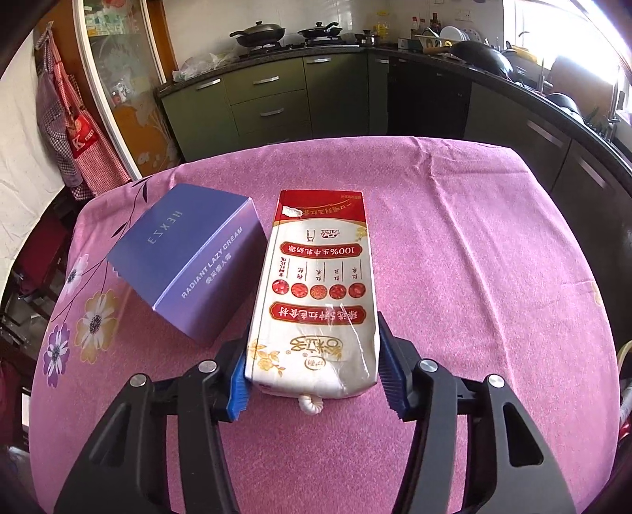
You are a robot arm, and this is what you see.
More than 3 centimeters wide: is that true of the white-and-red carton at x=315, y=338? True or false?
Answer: true
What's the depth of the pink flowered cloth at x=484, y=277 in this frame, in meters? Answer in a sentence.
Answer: The pink flowered cloth at x=484, y=277 lies at roughly 0.137 meters from the camera.
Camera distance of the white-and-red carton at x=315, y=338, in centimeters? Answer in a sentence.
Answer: Seen from the camera, the white-and-red carton at x=315, y=338 lies at a depth of 9.3 centimeters.
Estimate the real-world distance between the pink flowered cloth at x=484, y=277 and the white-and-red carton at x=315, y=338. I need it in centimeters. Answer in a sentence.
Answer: The estimated distance from the white-and-red carton at x=315, y=338 to the pink flowered cloth at x=484, y=277 is 12.5 centimeters.
